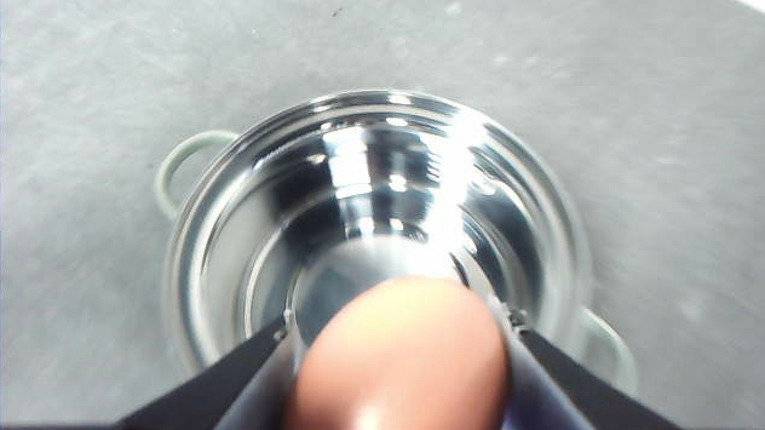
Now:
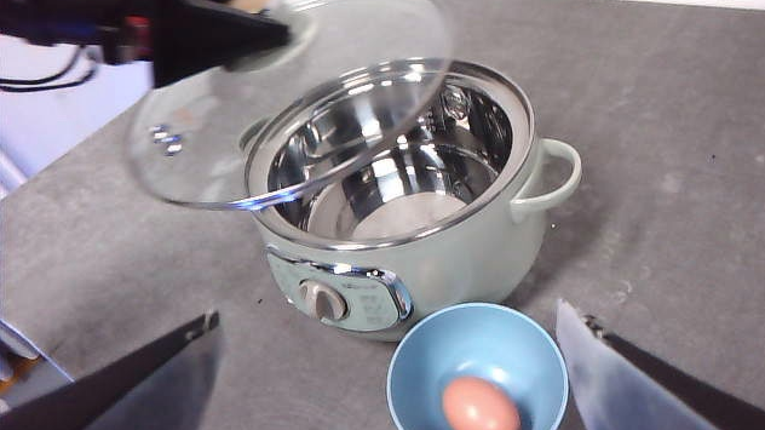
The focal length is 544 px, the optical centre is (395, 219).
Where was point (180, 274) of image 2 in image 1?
[72, 284]
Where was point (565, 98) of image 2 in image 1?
[600, 131]
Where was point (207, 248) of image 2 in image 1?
[111, 250]
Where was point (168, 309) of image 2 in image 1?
[54, 339]
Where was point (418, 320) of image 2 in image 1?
out of view
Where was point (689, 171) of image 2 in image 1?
[719, 294]
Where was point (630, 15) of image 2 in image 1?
[702, 11]
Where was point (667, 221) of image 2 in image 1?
[680, 362]
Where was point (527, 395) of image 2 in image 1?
out of view
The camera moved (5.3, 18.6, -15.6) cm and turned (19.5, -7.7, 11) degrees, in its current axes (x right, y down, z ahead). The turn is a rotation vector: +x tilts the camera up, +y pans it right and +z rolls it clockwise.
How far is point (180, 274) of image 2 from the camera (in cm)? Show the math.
Same point in image 1: (72, 284)
Lens distortion: small
Corrected for the turn = (72, 284) rotated by (-19.5, 7.7, -11) degrees = (169, 535)
Parallax in y = 535 - 274 = 261 px
Pixels from centre = 535 - 219 = 316 px
Depth = (focal length * move down - pixels from centre * move ahead) / parallax = (544 * 18.6 - 316 * (-15.6)) / 261 = (10118.4 - (-4929.6)) / 261 = 15048 / 261 = 57.7 cm
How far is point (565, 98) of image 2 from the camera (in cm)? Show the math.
Same point in image 1: (600, 131)
Lens distortion: small
Corrected for the turn = (600, 131) rotated by (-19.5, 7.7, -11) degrees = (682, 270)
Parallax in y = 270 - 98 = 172 px
Pixels from centre = 270 - 219 = 51 px
Depth = (focal length * move down - pixels from centre * move ahead) / parallax = (544 * 18.6 - 51 * (-15.6)) / 172 = (10118.4 - (-795.6)) / 172 = 10914 / 172 = 63.5 cm
